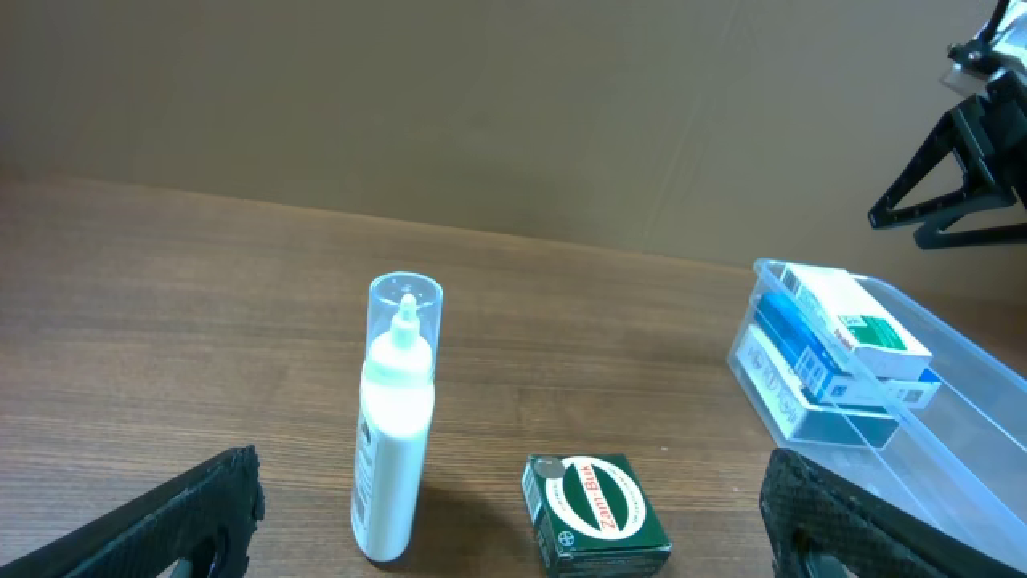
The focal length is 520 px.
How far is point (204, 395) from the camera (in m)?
0.32
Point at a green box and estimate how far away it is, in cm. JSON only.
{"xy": [594, 512], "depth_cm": 27.3}
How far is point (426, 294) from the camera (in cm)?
20.9
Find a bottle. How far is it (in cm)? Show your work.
Pixel: (397, 419)
Edges: (360, 415), (431, 420)
Apparent span = sqrt((431 - 360)^2 + (420 - 415)^2) = 71 px
Actual span ≈ 2.8 cm
Distance = focal length * actual span / apparent span = 520 * 2.8 / 71 = 20.5 cm
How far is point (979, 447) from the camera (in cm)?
35.4
